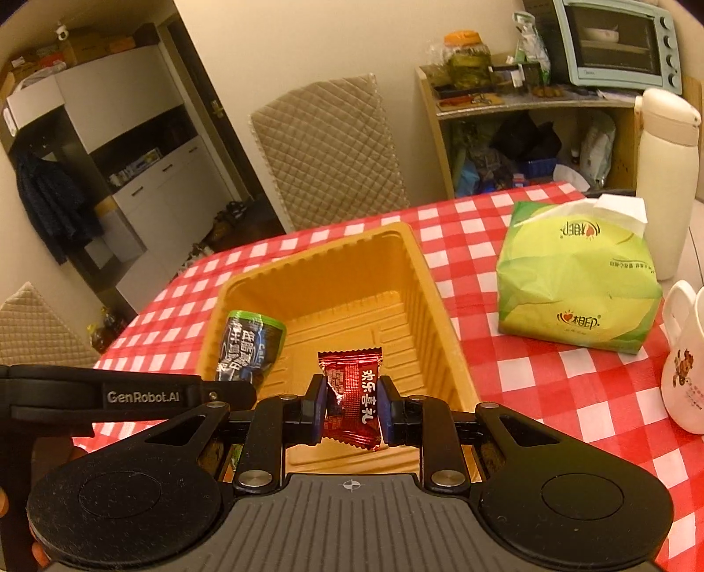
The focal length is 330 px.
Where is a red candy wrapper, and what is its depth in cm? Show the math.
Position in the image: (352, 396)
Opposite edges: (350, 350), (350, 445)
Size in pixels = 445 - 350 = 95 px
Real size: about 4.2 cm
Distance = focal length * real size / size in pixels = 330 * 4.2 / 95 = 14.6 cm
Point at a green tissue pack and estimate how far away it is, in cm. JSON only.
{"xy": [577, 303], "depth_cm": 19.4}
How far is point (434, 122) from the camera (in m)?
0.70
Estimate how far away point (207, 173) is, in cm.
267.7
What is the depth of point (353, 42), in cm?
86.1
